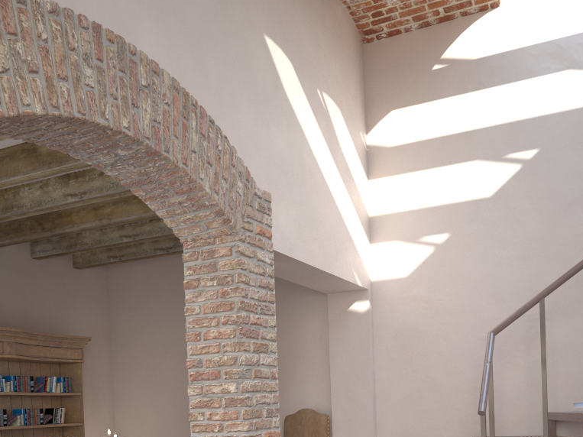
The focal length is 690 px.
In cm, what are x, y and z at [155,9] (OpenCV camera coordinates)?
(-65, -95, 373)

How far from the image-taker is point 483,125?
605cm

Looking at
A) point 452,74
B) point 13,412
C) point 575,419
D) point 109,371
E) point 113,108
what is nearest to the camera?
point 113,108

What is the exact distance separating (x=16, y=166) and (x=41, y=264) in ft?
7.70

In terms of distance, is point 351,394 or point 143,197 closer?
point 143,197

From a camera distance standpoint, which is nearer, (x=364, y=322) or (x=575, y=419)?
(x=575, y=419)

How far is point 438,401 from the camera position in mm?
5639

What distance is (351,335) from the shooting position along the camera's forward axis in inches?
237

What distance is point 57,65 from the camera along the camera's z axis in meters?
2.99

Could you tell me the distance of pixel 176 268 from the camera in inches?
279

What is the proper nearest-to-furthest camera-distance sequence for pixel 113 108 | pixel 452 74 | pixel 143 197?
pixel 113 108, pixel 143 197, pixel 452 74

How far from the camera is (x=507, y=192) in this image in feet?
19.1

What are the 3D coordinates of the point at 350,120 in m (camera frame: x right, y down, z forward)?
(0.48, -0.76, 6.14)

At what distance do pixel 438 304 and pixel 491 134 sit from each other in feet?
4.60

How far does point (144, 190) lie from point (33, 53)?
44.5 inches

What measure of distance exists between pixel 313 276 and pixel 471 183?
158 centimetres

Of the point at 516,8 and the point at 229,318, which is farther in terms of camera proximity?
the point at 516,8

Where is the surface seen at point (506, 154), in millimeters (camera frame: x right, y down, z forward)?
(1712, -481, 5906)

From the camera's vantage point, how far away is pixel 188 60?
393cm

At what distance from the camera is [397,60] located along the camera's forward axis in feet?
21.4

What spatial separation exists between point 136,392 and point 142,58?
14.2 feet

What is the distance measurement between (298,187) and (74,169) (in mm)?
1469

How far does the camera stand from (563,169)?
568 centimetres
